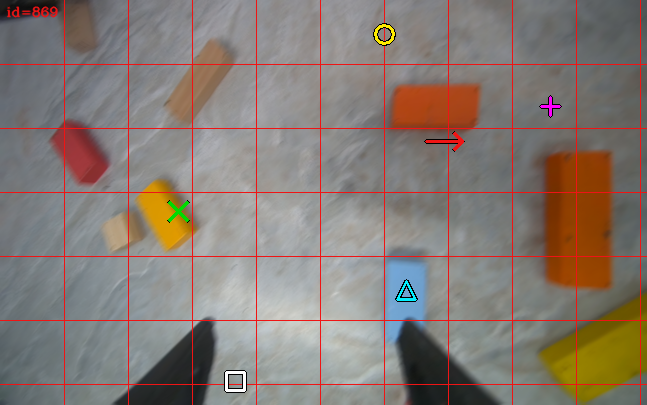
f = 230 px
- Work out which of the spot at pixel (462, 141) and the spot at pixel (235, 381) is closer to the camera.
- the spot at pixel (462, 141)
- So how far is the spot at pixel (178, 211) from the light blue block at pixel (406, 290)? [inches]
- roughly 8.6 inches
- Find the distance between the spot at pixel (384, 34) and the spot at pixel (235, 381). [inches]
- roughly 13.2 inches
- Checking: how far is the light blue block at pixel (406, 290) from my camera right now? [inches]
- roughly 7.2 inches
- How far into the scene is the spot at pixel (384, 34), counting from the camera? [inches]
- roughly 7.9 inches
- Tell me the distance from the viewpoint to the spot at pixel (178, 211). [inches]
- roughly 8.8 inches
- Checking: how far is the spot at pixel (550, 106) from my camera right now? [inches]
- roughly 7.1 inches
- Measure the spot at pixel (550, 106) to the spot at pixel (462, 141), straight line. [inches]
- roughly 2.7 inches
